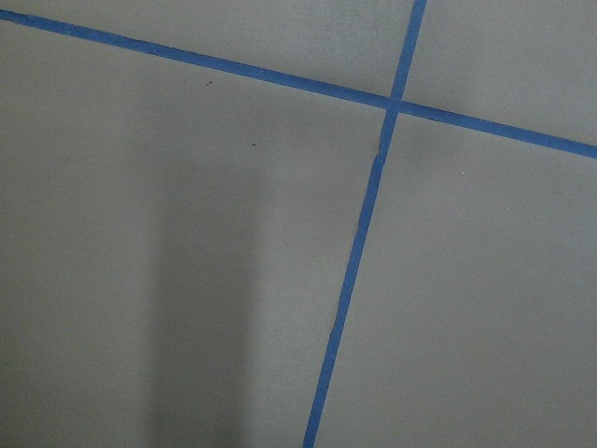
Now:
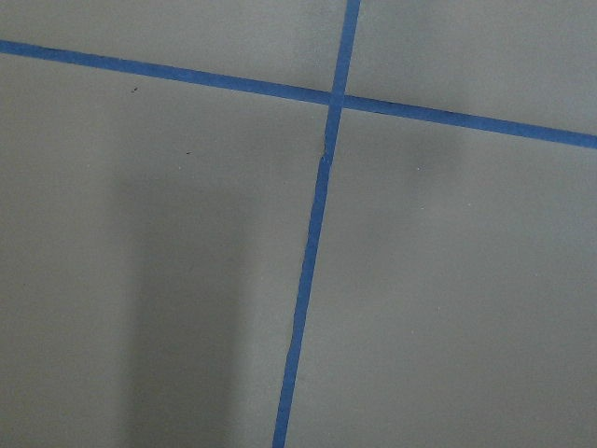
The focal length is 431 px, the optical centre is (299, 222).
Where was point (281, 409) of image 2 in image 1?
[320, 383]
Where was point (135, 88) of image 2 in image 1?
[210, 81]
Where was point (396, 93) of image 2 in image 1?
[449, 103]
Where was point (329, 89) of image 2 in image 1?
[388, 94]
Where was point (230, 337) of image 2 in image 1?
[279, 314]
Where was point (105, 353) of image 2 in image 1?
[165, 321]
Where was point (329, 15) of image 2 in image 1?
[393, 26]
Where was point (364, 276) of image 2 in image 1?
[405, 268]
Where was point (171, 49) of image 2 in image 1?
[245, 48]
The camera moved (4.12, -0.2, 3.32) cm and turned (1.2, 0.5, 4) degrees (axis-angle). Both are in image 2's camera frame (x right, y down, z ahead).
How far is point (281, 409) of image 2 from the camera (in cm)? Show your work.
In image 1: (320, 383)
Lens distortion: small
Corrected for the turn = (320, 383) rotated by (-1.2, -0.5, -4) degrees = (328, 392)
Parallax in x = 328 − 281 = 47 px
Pixels from centre = 328 − 299 = 29 px
Depth = (focal length × move right − pixels from centre × move ahead) / parallax = (431 × 4.12 − 29 × 3.32) / 47 = (1775.72 − 96.28) / 47 = 1679.44 / 47 = 35.7 cm
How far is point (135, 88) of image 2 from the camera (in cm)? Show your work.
In image 1: (210, 81)
Lens distortion: small
Corrected for the turn = (210, 81) rotated by (-1.2, -0.5, -4) degrees = (197, 97)
Parallax in x = 197 − 135 = 62 px
Pixels from centre = 197 − 299 = -102 px
Depth = (focal length × move right − pixels from centre × move ahead) / parallax = (431 × 4.12 − (-102) × 3.32) / 62 = (1775.72 − (-338.64)) / 62 = 2114.36 / 62 = 34.1 cm
